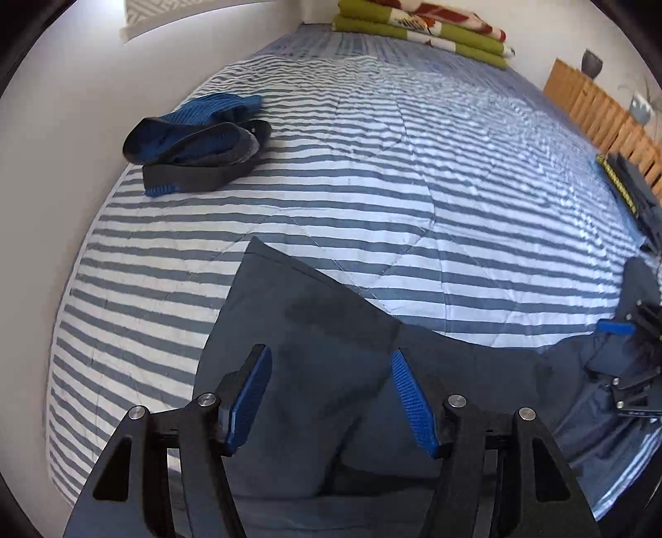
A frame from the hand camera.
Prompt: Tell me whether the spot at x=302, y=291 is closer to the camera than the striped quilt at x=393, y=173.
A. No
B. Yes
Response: B

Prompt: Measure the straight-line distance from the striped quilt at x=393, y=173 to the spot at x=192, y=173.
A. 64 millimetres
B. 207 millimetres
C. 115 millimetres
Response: B

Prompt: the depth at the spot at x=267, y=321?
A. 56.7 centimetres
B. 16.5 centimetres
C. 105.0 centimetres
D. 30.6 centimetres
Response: B

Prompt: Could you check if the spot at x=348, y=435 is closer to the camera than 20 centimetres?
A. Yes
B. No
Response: A

